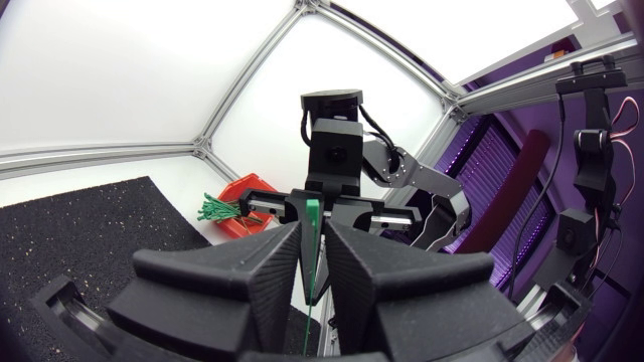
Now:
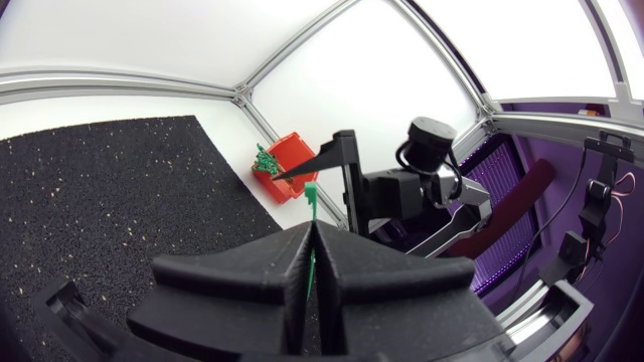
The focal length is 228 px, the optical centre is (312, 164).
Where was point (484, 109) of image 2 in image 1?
[448, 97]
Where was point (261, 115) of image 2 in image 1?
[223, 163]
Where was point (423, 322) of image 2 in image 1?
on the gripper
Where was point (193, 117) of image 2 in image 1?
[147, 177]
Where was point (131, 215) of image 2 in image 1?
[87, 270]
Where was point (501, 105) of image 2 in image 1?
[464, 86]
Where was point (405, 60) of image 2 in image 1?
[350, 72]
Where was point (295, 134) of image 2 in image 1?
[253, 175]
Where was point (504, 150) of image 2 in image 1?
[493, 133]
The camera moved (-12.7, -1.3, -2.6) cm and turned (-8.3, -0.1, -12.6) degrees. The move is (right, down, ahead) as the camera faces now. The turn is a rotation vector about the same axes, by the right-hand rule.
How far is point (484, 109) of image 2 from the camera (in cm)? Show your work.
Match in image 1: (448, 97)
Lens distortion: too large to triangulate
Estimated depth ~ 68.2 cm
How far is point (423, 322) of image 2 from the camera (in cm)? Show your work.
Match in image 1: it moves with the camera, so can't triangulate
Estimated depth ~ 3.0 cm
